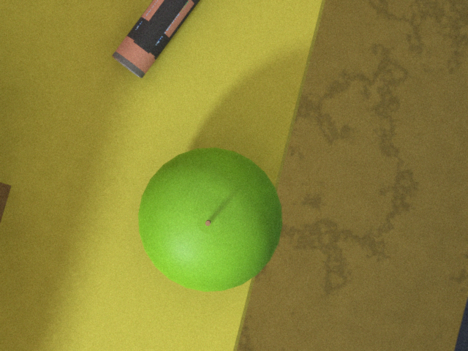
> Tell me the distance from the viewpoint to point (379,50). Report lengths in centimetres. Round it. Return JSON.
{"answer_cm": 122}
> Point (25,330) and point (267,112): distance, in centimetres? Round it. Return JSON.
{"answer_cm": 19}
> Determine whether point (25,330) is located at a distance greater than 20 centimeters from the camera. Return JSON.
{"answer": true}
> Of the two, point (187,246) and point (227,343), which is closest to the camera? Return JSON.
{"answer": "point (187,246)"}
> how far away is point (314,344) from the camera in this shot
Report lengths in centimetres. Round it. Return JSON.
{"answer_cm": 122}
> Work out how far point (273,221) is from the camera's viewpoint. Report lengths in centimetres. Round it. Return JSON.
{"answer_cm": 43}
